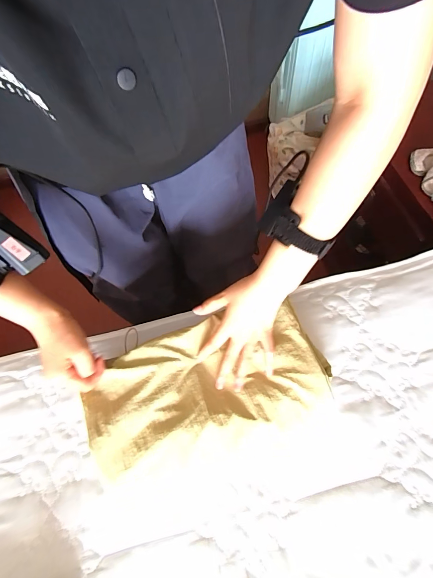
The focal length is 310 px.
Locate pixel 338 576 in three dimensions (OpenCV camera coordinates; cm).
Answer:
(14.2, 33.4, 35.7)

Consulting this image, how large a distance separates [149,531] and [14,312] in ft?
1.038

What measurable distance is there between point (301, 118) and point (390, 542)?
1163 millimetres

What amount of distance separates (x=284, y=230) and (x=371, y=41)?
163mm

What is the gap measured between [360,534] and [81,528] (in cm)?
35.1

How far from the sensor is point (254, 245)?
65.4 cm

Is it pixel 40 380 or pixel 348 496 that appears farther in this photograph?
pixel 40 380

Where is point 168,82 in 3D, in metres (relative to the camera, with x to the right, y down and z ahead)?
(-0.029, -0.126, 0.187)

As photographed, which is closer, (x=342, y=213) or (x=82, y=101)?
(x=82, y=101)

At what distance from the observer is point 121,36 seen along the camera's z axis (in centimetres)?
16.6

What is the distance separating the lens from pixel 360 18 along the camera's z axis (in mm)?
189

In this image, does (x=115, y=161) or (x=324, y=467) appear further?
(x=324, y=467)

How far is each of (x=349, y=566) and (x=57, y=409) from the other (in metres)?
0.434

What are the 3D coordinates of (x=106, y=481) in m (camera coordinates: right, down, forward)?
(-0.139, 0.241, 0.385)

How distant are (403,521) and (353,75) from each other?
19.14 inches

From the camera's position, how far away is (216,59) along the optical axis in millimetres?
181

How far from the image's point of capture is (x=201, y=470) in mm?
400

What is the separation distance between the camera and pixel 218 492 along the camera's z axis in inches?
15.70

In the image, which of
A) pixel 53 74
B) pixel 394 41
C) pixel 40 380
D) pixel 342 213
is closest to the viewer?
pixel 53 74

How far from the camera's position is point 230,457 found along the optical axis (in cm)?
40.3

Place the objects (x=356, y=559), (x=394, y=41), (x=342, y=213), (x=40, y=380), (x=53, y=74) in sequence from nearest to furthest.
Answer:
(x=53, y=74), (x=394, y=41), (x=342, y=213), (x=356, y=559), (x=40, y=380)

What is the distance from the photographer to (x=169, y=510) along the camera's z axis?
39.2 centimetres

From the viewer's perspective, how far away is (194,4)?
155 millimetres
